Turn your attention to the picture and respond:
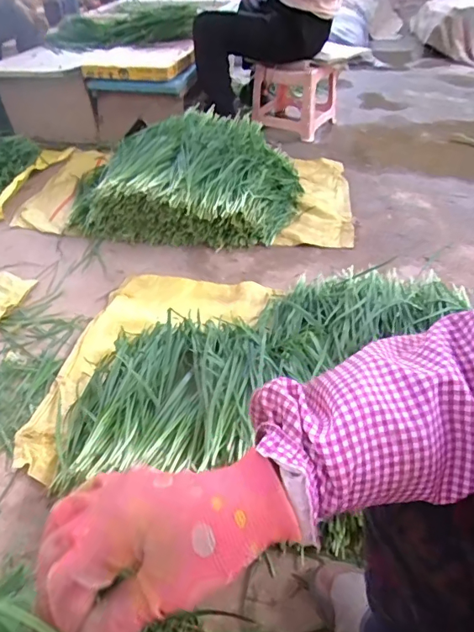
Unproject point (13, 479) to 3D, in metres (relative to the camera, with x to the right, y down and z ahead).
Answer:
(-0.368, 0.269, 0.771)

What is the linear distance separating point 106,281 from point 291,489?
0.981m

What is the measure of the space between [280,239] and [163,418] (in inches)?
29.22

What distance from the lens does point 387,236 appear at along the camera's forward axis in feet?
4.356

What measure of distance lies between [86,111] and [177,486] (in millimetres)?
1786

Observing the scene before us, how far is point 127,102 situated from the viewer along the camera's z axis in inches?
64.87

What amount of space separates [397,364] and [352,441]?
0.217 ft

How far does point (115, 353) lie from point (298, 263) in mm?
532

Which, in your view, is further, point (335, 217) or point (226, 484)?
point (335, 217)

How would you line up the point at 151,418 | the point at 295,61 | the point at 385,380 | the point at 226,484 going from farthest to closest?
the point at 295,61
the point at 151,418
the point at 385,380
the point at 226,484

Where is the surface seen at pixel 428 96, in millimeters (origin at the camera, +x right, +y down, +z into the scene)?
(862, -991, 2113)

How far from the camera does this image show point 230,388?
717mm

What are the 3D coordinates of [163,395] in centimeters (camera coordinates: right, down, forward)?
(-11.9, 12.9, 75.9)

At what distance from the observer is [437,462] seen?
288 mm

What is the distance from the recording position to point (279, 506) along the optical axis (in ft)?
0.836

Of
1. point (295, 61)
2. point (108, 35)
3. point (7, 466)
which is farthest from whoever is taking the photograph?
point (108, 35)

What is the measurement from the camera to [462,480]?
30.0 cm

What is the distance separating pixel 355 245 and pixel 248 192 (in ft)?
1.067

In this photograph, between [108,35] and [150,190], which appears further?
[108,35]

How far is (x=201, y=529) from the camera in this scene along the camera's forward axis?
0.789 feet

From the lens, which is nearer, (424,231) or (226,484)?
(226,484)

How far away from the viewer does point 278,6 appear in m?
1.530

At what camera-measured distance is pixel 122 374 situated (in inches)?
33.30
